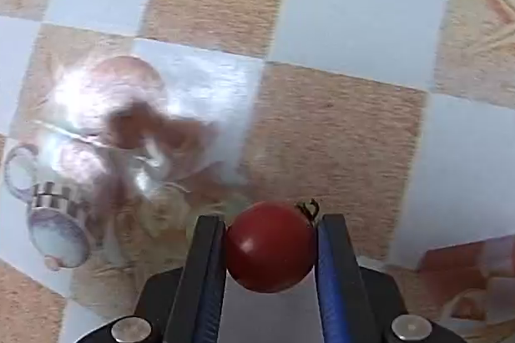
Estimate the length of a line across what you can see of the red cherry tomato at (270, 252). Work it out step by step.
Real size ≈ 2.1 cm
Edges: (270, 202), (270, 293)
Size in pixels = 293 − 202 = 91 px
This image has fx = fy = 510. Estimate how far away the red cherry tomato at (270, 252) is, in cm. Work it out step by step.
Depth = focal length × real size / size in pixels = 510 × 2.1 / 91 = 11.8 cm
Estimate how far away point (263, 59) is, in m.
0.21
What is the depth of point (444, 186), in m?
0.17
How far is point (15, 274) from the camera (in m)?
0.23
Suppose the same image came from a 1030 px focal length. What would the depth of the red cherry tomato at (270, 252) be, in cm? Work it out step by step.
Depth = focal length × real size / size in pixels = 1030 × 2.1 / 91 = 23.8 cm
